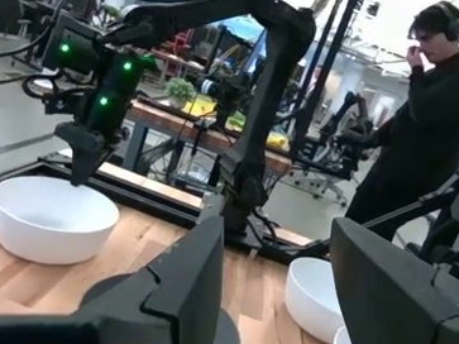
finger alignment to the darker grey bowl at 228,340: Left by 29 mm, down by 244 mm.
TCP to the darker grey bowl at 228,340 along tool axis: 223 mm.
